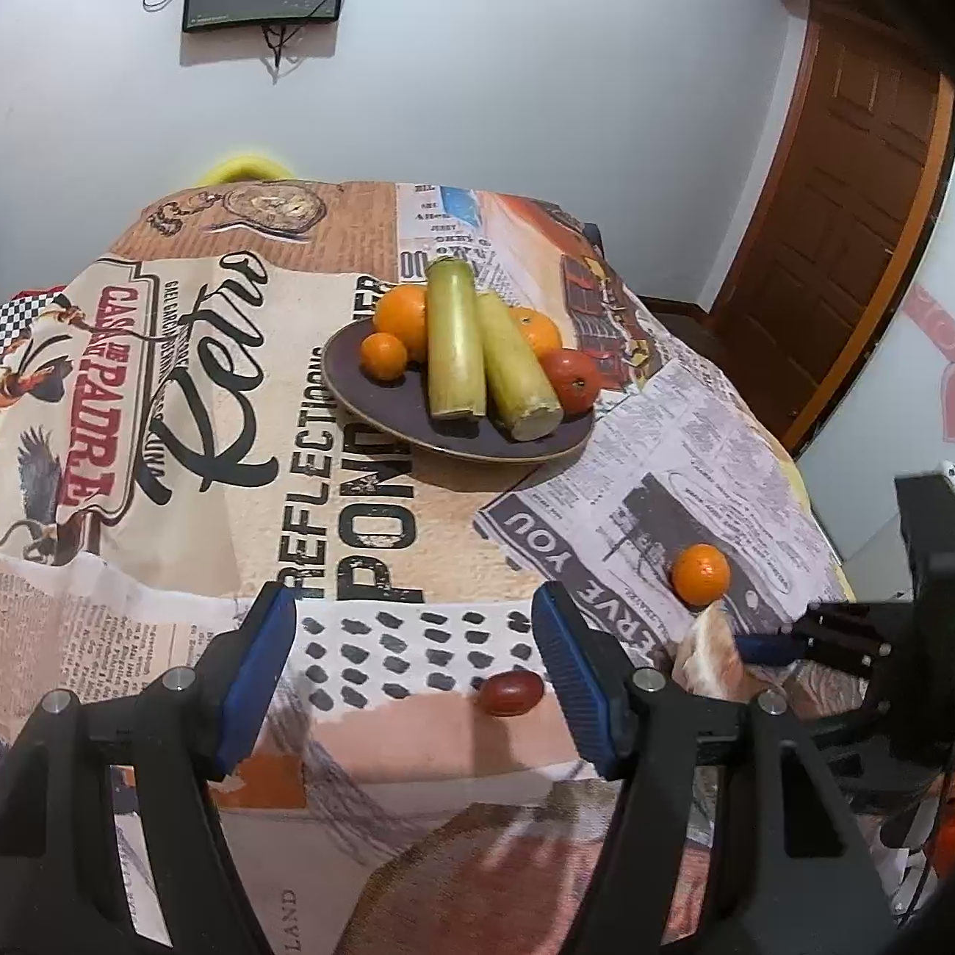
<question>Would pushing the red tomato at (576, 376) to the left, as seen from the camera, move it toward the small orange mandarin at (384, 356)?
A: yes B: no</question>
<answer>A: yes</answer>
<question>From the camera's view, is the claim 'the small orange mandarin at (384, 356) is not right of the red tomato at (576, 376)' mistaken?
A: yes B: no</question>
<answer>B: no</answer>
